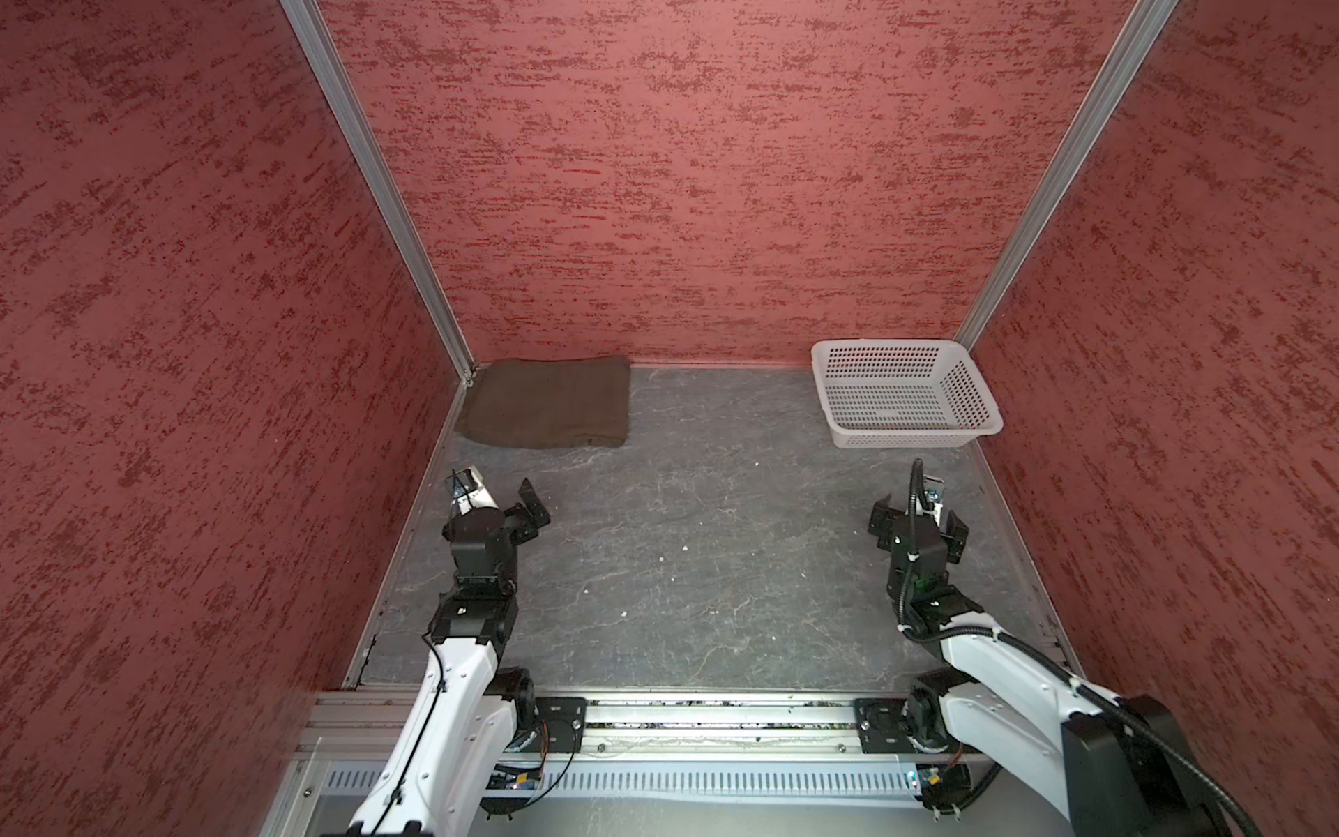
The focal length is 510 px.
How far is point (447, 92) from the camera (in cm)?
80.5
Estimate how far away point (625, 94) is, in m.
0.80
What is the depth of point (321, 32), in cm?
73.9
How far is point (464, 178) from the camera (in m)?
0.92
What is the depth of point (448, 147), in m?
0.87
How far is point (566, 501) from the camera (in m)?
1.00
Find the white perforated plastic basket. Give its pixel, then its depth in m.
(929, 393), 1.181 m
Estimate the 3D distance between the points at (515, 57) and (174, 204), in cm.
48.0
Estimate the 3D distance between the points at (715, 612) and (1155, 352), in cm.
77.3
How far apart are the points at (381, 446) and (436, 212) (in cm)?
45.4
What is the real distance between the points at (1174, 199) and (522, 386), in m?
1.21
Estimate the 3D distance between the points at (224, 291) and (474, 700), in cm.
57.1
